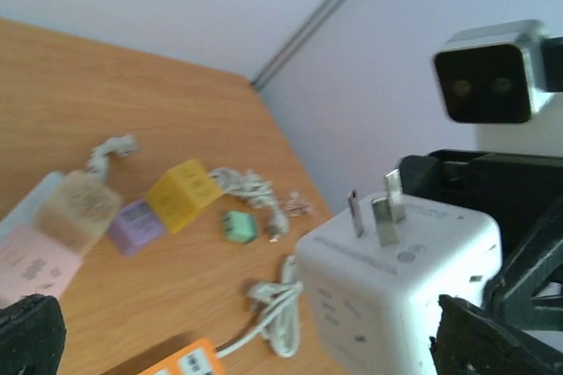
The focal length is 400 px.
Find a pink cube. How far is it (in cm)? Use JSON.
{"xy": [29, 264], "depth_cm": 29.4}
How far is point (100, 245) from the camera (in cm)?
44.3
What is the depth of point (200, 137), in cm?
69.0
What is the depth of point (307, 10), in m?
0.869
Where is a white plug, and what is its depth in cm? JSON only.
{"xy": [377, 266], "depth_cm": 12.6}
